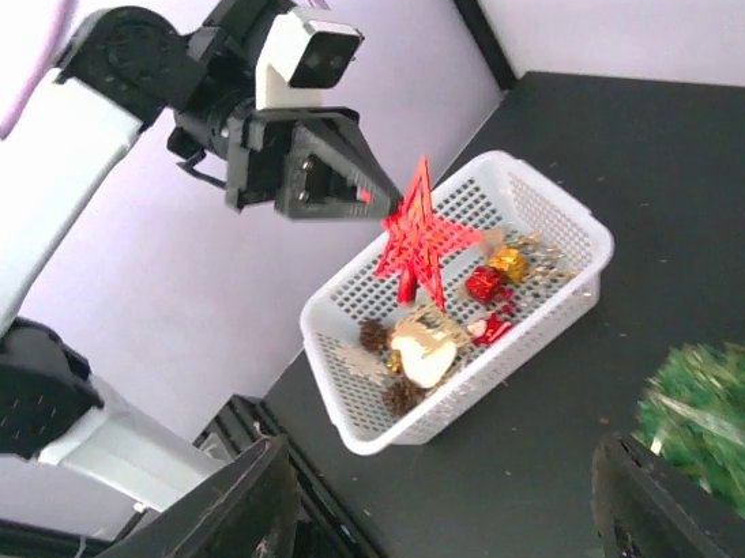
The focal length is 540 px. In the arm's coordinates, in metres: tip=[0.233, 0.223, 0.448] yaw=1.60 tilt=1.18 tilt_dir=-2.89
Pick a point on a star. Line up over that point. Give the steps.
Star: at (422, 238)
Going straight down, the gripper lands: below the image
Error right in the image: about -0.071 m
Error up in the image: about 0.172 m
Image right, in the arm's axes = (cos(yaw), sin(yaw)) = (cos(1.60), sin(1.60)) = (-0.029, 1.000)
Image up, in the arm's axes = (-sin(yaw), cos(yaw)) = (-1.000, -0.029)
Move = error right * image right + error up * image up = -0.071 * (-0.029, 1.000) + 0.172 * (-1.000, -0.029) = (-0.170, -0.076) m
Goal = tip + move = (0.233, 0.223) + (-0.170, -0.076) = (0.063, 0.147) m
Distance to move = sqrt((-0.170)^2 + (-0.076)^2) = 0.186 m
Lined up to begin with (within 0.02 m)? 0.186 >= 0.02, so no
